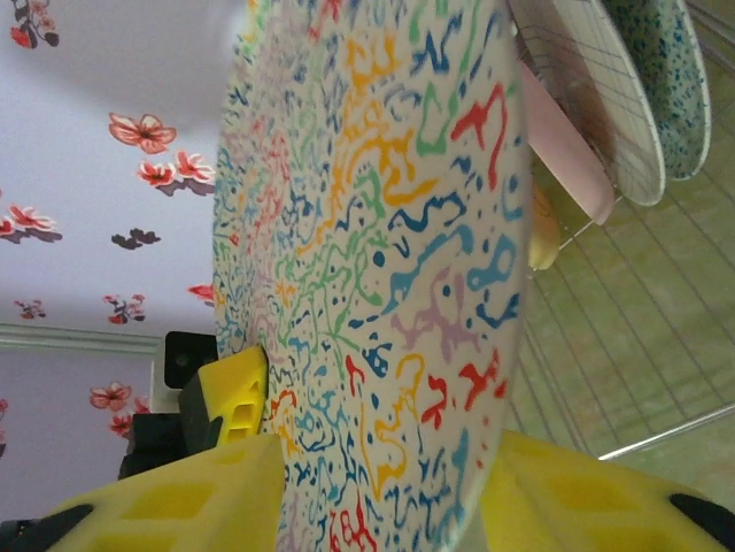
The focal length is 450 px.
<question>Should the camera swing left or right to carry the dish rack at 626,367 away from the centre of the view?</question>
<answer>left</answer>
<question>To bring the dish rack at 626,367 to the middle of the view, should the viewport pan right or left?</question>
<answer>right</answer>
